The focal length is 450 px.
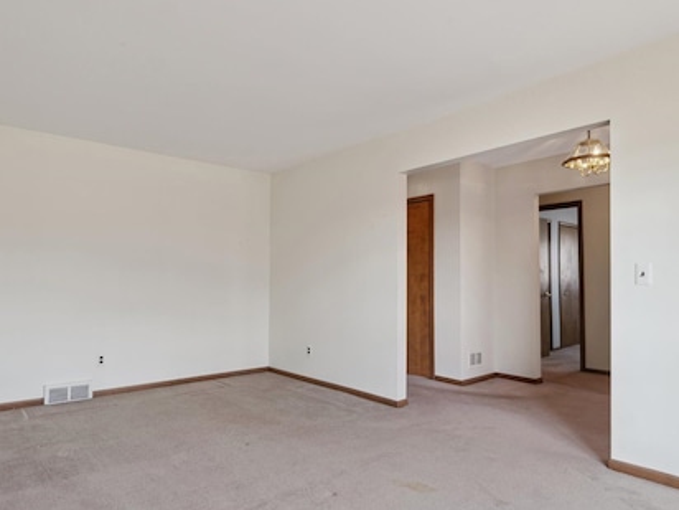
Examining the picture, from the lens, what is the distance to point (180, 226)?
4.76 metres

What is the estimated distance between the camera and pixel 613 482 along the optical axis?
8.85ft

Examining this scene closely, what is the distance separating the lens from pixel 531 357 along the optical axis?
5368mm

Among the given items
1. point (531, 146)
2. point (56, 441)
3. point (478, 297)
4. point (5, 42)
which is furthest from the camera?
point (478, 297)

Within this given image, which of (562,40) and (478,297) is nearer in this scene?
(562,40)

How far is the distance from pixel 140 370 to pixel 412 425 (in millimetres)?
2732

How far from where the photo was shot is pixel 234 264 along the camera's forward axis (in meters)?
5.25

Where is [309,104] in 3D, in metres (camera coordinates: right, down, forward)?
(-0.26, -1.15, 3.50)

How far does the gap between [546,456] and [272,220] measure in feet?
12.4

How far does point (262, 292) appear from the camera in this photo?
552 centimetres

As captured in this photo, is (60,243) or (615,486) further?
(60,243)

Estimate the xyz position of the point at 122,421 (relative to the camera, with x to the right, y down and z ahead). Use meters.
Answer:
(-1.74, 1.34, 3.32)

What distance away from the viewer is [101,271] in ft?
13.5

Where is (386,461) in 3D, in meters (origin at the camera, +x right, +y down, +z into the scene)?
(0.28, 1.30, 2.83)

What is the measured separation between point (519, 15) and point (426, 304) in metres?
3.48

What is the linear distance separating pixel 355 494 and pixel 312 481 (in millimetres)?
267

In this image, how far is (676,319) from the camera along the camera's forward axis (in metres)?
2.75

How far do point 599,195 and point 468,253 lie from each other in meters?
2.06

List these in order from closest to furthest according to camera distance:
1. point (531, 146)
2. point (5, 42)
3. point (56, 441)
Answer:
point (5, 42) < point (56, 441) < point (531, 146)

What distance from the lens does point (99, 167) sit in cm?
416

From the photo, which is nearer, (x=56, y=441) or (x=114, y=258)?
(x=56, y=441)

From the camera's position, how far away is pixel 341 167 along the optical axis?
4.75 meters

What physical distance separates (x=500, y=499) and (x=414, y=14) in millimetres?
2529
